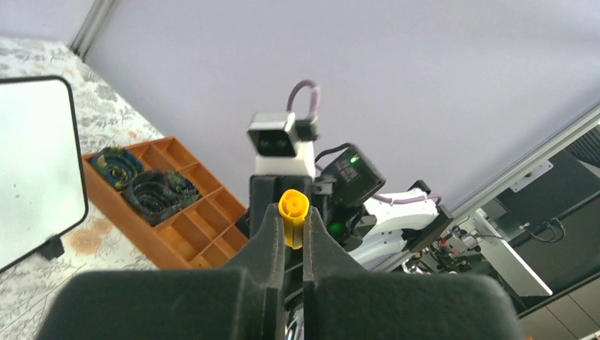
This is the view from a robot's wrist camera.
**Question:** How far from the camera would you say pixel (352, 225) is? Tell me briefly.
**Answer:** Close to 0.39 m.

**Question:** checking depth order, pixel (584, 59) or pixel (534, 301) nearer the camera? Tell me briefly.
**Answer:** That would be pixel (584, 59).

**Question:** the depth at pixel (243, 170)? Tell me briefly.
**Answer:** Roughly 0.86 m.

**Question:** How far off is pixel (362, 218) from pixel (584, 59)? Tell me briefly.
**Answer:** 0.67 m or so.

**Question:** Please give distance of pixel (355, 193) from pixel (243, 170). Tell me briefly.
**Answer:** 0.56 m or so.

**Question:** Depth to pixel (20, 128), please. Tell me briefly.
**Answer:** The depth is 0.33 m.

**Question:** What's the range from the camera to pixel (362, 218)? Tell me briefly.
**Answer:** The depth is 0.41 m.

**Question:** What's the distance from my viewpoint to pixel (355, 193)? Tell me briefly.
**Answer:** Roughly 0.35 m.

